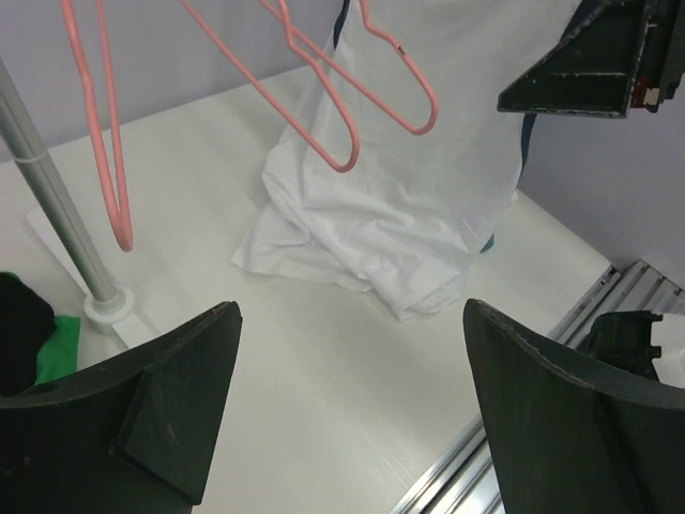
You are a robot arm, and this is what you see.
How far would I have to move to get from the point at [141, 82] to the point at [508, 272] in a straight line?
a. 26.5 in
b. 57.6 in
a
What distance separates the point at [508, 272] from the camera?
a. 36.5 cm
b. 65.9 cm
b
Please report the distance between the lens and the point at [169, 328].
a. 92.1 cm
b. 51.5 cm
b
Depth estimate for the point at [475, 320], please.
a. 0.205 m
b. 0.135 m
b
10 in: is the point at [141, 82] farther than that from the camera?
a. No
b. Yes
b
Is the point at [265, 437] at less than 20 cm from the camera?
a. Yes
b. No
b
